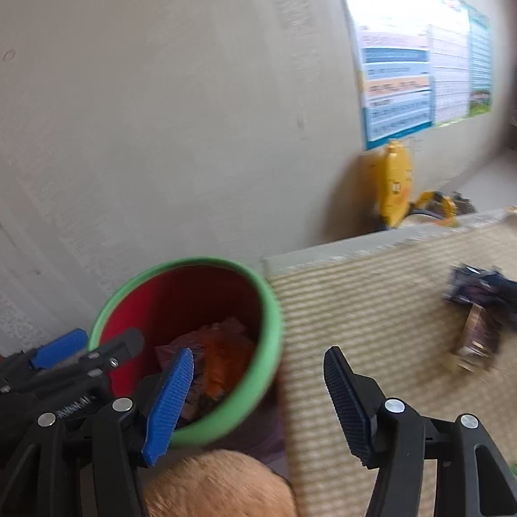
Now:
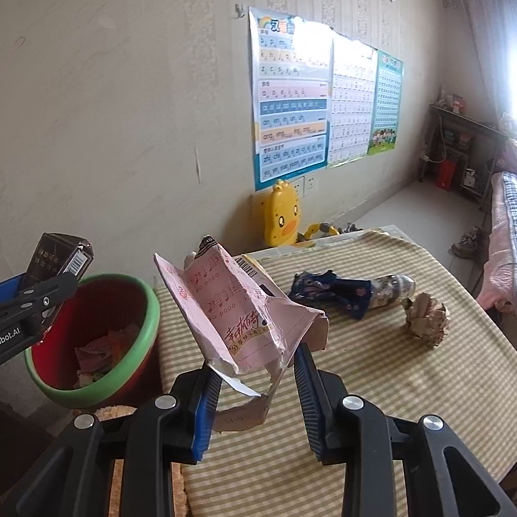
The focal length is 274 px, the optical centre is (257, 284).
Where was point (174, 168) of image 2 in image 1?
[273, 122]
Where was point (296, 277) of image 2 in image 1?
[454, 271]
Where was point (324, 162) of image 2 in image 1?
[430, 122]
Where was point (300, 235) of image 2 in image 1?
[411, 204]
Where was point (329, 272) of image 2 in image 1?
[496, 271]
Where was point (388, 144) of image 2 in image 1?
[485, 106]
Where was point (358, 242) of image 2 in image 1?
[503, 225]
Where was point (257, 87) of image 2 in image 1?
[356, 30]
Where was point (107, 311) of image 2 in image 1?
[198, 303]
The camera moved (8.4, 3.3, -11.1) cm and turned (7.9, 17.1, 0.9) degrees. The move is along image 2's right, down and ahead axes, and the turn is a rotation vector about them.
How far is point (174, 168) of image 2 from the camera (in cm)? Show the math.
Same point in image 1: (273, 122)
Lens distortion: too large to triangulate
Depth by eye ~ 59.7 cm
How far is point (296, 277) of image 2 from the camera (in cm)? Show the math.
Same point in image 1: (454, 271)
Lens distortion: too large to triangulate
Depth by eye ~ 41.6 cm
